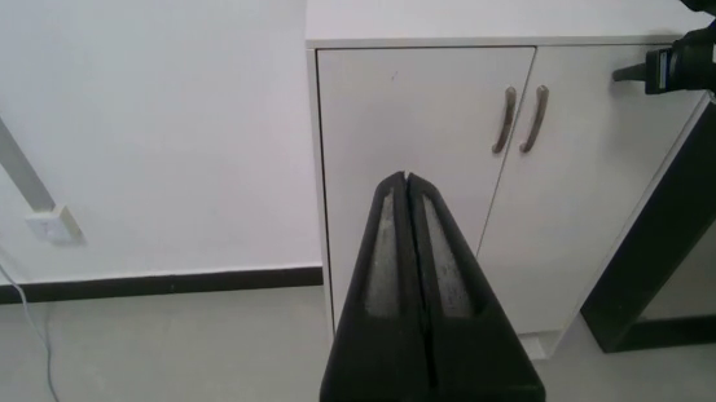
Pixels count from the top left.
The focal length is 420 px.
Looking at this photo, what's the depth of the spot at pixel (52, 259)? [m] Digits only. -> 1.009
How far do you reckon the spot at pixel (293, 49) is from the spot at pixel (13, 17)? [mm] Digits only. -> 418
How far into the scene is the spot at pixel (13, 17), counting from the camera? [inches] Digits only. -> 26.1
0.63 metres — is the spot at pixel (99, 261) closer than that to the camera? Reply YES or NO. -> NO
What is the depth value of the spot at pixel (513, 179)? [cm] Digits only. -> 59.5
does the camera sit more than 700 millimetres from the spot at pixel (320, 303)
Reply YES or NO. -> YES
